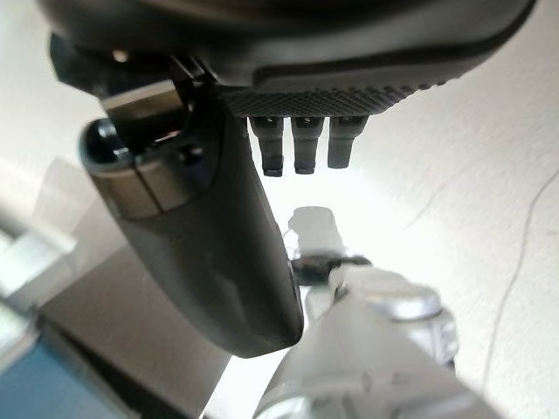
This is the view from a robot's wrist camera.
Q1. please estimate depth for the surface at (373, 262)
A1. Approximately 60.7 cm.

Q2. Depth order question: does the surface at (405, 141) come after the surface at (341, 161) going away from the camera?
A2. Yes.

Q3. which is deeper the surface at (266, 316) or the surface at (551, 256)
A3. The surface at (551, 256).

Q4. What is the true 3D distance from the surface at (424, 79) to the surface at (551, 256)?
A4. Approximately 76.0 cm.

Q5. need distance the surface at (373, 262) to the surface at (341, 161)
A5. Approximately 50.3 cm.

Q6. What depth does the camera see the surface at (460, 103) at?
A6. Approximately 61.8 cm.

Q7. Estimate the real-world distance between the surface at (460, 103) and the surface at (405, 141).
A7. Approximately 15.3 cm.

